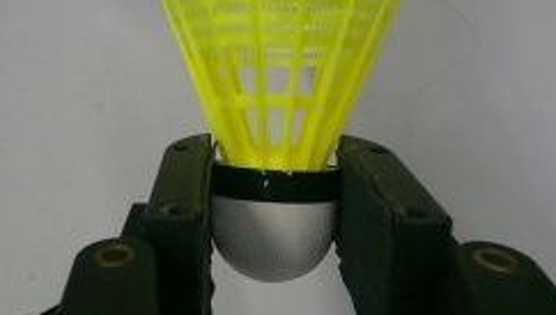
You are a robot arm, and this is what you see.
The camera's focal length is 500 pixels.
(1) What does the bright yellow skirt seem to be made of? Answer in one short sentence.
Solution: It seems to be made of molded plastic.
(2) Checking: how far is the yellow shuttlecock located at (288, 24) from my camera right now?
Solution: 0.076 m
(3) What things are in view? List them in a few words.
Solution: A yellow shuttlecock, two dark gripper jaws, a pale plain background
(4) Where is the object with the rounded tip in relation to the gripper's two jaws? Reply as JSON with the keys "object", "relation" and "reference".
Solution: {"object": "shuttlecock", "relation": "between", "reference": "gripper jaws"}
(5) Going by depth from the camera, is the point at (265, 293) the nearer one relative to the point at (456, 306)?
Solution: no
